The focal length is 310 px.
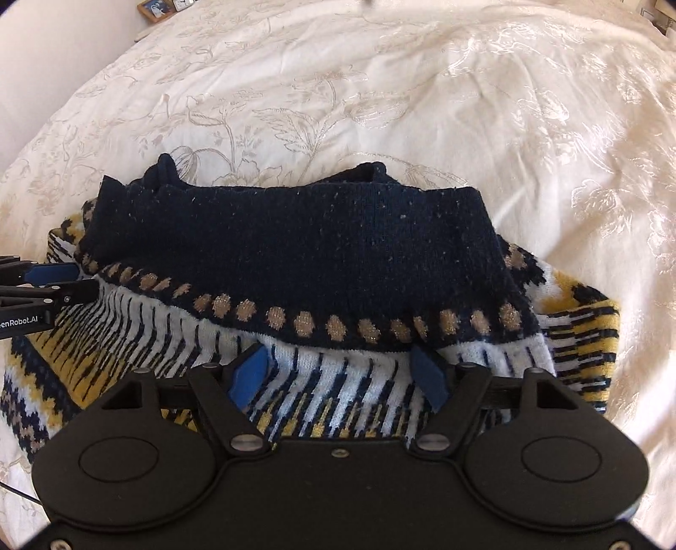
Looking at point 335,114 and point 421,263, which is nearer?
point 421,263

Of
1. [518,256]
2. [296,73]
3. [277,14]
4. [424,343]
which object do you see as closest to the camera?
[424,343]

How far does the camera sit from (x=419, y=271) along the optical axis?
0.142 m

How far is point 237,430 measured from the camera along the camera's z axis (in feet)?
0.197

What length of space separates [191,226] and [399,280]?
0.129 meters

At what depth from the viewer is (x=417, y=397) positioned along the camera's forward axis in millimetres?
127

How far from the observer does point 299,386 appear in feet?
0.443

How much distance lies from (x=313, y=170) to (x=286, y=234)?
2.39 inches

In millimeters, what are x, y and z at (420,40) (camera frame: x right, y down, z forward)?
(87, -262, 268)

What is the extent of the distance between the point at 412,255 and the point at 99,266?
0.225m

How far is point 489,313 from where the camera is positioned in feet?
0.430

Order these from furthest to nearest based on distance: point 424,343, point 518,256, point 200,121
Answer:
point 200,121, point 518,256, point 424,343

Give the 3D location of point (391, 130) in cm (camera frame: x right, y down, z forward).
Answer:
(3.4, -10.4, 20.3)

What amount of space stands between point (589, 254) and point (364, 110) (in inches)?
7.29

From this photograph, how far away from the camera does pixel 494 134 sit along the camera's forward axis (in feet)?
0.612

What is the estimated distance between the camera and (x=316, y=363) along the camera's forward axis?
0.447 ft

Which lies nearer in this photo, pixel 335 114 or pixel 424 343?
pixel 424 343

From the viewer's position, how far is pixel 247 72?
0.915 ft

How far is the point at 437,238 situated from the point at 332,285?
56 millimetres

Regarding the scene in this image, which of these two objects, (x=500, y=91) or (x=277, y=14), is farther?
(x=277, y=14)

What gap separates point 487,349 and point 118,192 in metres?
0.273

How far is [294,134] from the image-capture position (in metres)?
0.211

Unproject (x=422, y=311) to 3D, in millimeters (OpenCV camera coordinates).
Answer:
(35, 15, 136)
